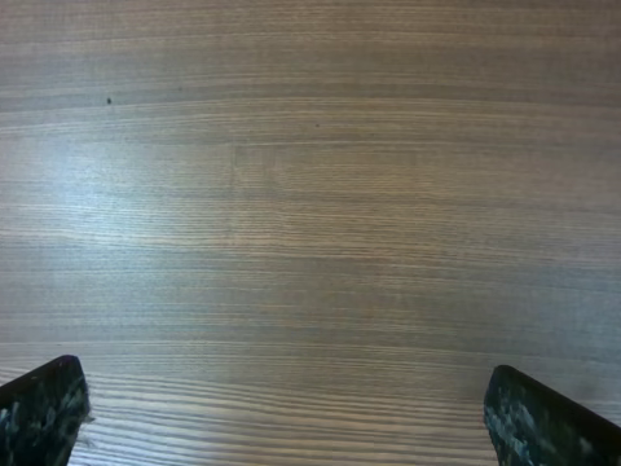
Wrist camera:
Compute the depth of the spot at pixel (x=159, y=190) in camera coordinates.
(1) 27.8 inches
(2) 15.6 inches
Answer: 2
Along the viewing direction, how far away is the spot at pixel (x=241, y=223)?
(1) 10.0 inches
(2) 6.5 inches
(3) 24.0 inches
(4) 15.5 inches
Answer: 4
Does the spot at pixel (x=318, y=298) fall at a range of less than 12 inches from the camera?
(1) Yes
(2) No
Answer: 2
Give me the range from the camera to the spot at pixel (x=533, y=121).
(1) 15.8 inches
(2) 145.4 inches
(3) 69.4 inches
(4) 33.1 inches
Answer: 1
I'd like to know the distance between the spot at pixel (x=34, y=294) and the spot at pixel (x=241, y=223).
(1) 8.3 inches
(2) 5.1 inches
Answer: 1
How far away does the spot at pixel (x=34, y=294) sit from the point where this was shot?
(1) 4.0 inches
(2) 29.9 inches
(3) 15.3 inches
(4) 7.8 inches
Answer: 3
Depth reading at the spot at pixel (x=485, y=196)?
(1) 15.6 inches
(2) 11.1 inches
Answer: 1
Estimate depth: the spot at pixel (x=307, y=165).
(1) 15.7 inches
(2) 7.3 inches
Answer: 1
